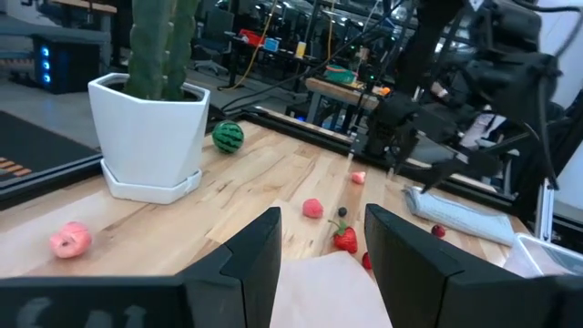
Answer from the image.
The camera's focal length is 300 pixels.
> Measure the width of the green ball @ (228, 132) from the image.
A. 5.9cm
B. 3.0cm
A.
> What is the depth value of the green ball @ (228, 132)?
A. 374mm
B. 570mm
B.
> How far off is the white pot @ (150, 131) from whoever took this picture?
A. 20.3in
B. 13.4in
B.
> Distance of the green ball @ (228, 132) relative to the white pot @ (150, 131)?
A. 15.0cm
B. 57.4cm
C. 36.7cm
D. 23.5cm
D.
